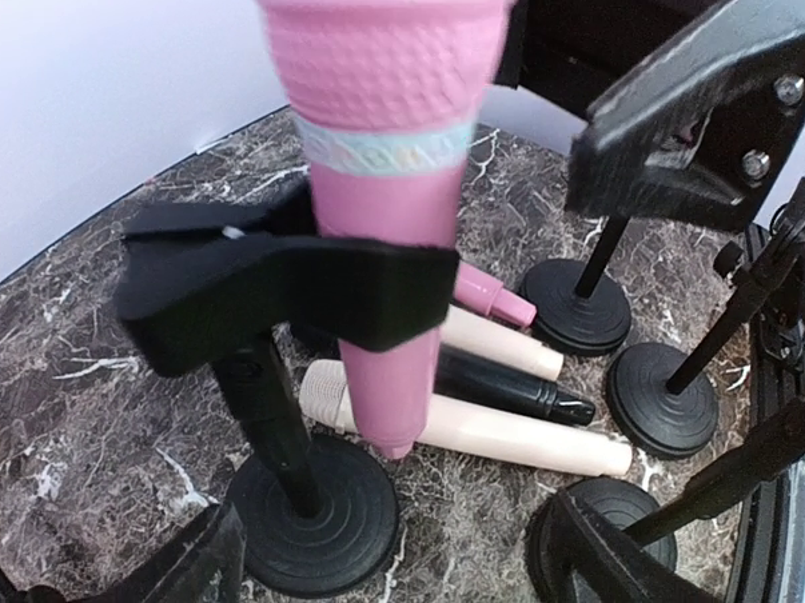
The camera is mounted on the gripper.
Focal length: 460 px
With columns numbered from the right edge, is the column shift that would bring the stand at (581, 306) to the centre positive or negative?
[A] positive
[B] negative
A

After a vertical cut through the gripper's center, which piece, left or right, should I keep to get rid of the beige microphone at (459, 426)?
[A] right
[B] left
B

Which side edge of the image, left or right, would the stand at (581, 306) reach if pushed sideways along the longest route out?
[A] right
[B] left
B

